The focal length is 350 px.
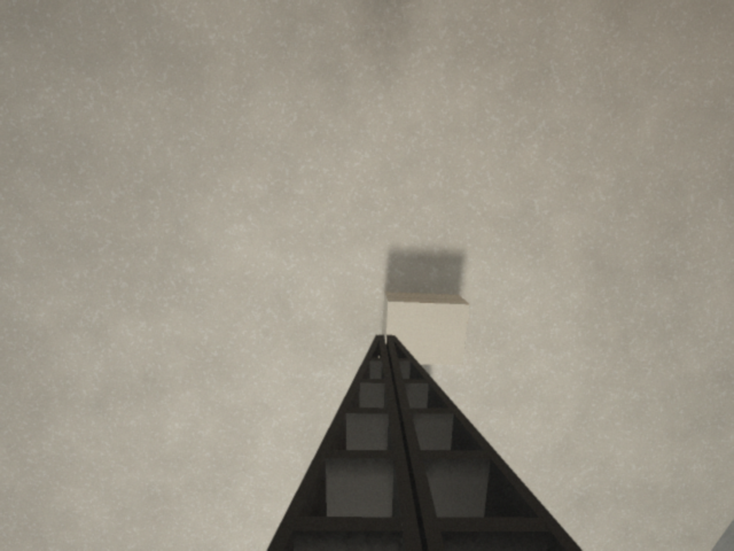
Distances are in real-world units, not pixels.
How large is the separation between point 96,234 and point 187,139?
99mm

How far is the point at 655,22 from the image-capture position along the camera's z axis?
25.0cm

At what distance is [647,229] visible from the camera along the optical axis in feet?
0.918

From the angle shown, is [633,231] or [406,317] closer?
[406,317]

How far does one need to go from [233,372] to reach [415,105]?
251 mm

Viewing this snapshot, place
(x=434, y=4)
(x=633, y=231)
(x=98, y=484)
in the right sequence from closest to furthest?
1. (x=434, y=4)
2. (x=633, y=231)
3. (x=98, y=484)

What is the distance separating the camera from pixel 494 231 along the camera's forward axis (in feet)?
0.902

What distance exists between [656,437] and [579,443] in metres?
0.071

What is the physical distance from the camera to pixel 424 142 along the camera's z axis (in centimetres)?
25.9

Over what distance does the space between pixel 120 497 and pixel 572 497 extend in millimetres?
407

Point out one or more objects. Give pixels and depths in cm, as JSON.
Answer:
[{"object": "block", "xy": [428, 325], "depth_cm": 25.8}]

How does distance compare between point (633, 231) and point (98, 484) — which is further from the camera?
point (98, 484)

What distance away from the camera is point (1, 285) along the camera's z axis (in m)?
0.266

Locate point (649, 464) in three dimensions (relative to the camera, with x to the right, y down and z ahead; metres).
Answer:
(0.260, 0.174, 0.325)

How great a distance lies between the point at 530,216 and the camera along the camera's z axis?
274 millimetres

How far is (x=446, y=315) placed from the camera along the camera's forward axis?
0.845 ft

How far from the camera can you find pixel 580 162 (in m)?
0.267

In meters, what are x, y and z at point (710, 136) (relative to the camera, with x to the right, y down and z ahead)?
(0.260, -0.106, 0.267)
